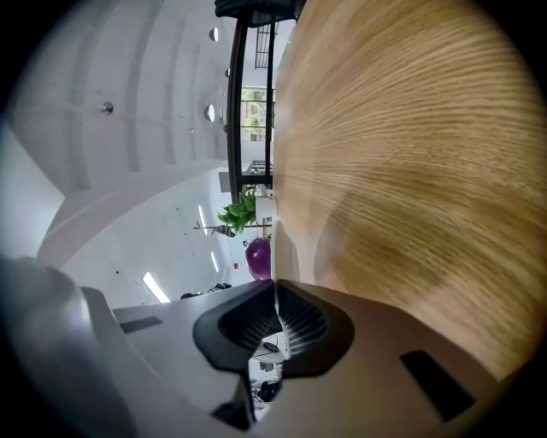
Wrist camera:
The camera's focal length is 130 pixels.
Q1. Quick one: the point at <357, 249> or the point at <180, 253>, which is farther out from the camera? Answer in a sentence.
A1. It's the point at <180, 253>.

Q2. Calculate the distance from the point at <221, 242> to the point at <313, 147>. Tell me briefly.
A2. approx 6.64 m

Q3. Which of the point at <338, 213> and the point at <173, 163> is at the greater distance from the camera? Answer in a sentence.
A3. It would be the point at <173, 163>.

Q4. Identify whichever of the point at <221, 242> and the point at <313, 147> lies farther from the camera. Answer in a sentence.
A4. I think the point at <221, 242>.

Q5. Tell me the distance between the point at <190, 156> and the point at <173, 163>. Tell me briefly.
A5. 0.93 m or so.

Q6. How far does the point at <190, 156> lie from the point of view of this shot? Tell me briefly.
A6. Roughly 3.94 m.

Q7. Quick check: how far is the point at <338, 213> from the point at <357, 249>? Answer in a sentence.
A7. I get 0.05 m.

